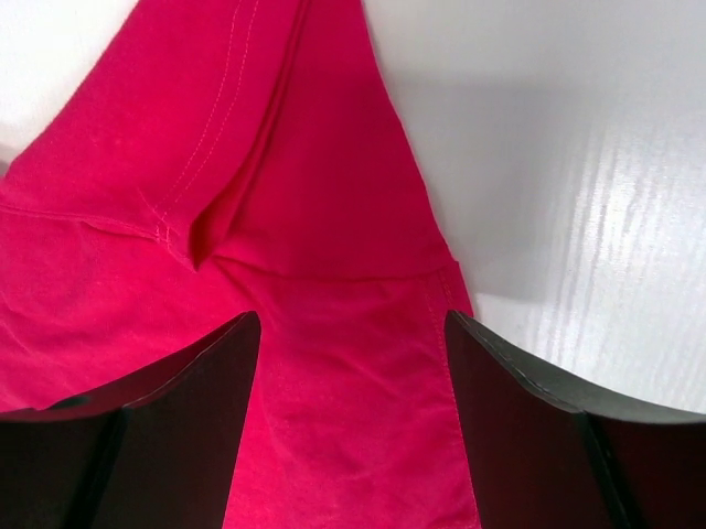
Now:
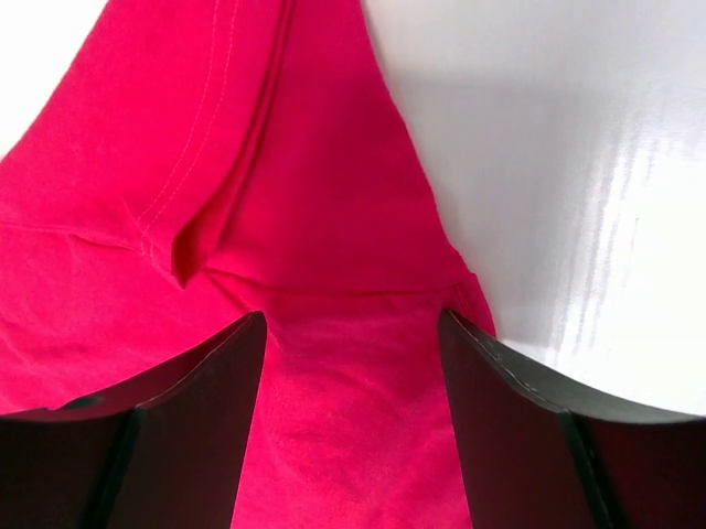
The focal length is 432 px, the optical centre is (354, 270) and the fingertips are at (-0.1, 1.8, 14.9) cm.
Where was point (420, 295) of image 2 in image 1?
[408, 281]
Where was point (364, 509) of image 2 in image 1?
[357, 485]
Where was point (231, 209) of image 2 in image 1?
[242, 199]
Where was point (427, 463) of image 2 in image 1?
[417, 439]
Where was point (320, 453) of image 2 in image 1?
[315, 432]
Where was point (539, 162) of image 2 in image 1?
[522, 156]
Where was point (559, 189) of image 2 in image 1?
[539, 180]
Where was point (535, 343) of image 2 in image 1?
[513, 323]
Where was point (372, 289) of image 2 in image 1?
[365, 275]
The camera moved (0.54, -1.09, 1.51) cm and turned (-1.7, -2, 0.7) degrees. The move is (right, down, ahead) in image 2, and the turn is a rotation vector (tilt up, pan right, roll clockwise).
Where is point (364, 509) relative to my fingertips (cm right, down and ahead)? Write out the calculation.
In image 1: (357, 485)
Lens distortion: small
Corrected for the turn = (357, 485) rotated by (1.7, 2, -0.7) degrees = (374, 469)
Shift in y = 469 − 509 = -40 px
Pixels from centre = 469 − 270 = 199 px
Depth = (focal length × move down − pixels from centre × move ahead) / shift = (432 × (-1.09) − 199 × 1.51) / (-40) = (-470.88 − 300.49) / (-40) = -771.37 / (-40) = 19.3 cm
Right of the camera = (x − centre x) × depth / focal length = (364 − 354) × 19.3 / 432 = 0.4 cm
Down from the camera = (y − centre y) × depth / focal length = (509 − 270) × 19.3 / 432 = 10.7 cm
Offset = (right, down, depth) − fingertips = (0.4, 10.7, 19.3) − (-0.1, 1.8, 14.9) = (0.5, 8.9, 4.4) cm
Would the fingertips close on that exact spot? no
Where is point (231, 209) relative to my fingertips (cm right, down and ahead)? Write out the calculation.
In image 1: (242, 199)
Lens distortion: small
Corrected for the turn = (242, 199) rotated by (1.7, 2, -0.7) degrees = (256, 188)
Shift in x = 256 − 231 = 25 px
Pixels from centre = 256 − 354 = -98 px
Depth = (focal length × move right − pixels from centre × move ahead) / shift = (432 × 0.54 − (-98) × 1.51) / 25 = (233.28 − (-147.98)) / 25 = 381.26 / 25 = 15.3 cm
Right of the camera = (x − centre x) × depth / focal length = (231 − 354) × 15.3 / 432 = -4.4 cm
Down from the camera = (y − centre y) × depth / focal length = (209 − 270) × 15.3 / 432 = -2.2 cm
Offset = (right, down, depth) − fingertips = (-4.4, -2.2, 15.3) − (-0.1, 1.8, 14.9) = (-4.3, -4.0, 0.4) cm
Would the fingertips close on that exact spot? no
